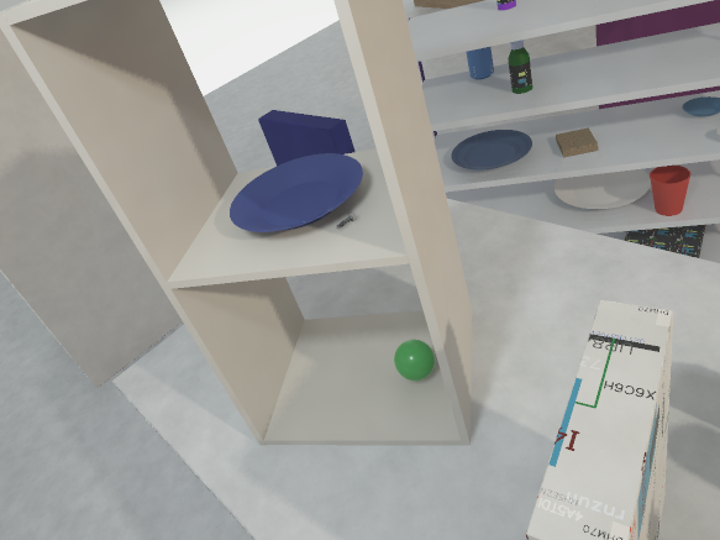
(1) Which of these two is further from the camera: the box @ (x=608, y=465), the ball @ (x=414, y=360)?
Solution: Comparing how far the box @ (x=608, y=465) and the ball @ (x=414, y=360) are from the camera, the farther is the ball.
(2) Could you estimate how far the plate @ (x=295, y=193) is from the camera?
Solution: By my estimate, the plate @ (x=295, y=193) is 68.3 centimeters from the camera.
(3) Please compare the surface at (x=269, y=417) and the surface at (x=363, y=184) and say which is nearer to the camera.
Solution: Out of the surface at (x=269, y=417) and the surface at (x=363, y=184), closest to the camera is the surface at (x=363, y=184).
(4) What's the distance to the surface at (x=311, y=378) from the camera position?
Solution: Measured from the camera, the surface at (x=311, y=378) is 85.6 centimeters away.
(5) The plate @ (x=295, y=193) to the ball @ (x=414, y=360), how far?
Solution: The distance of the plate @ (x=295, y=193) from the ball @ (x=414, y=360) is about 27.6 centimeters.
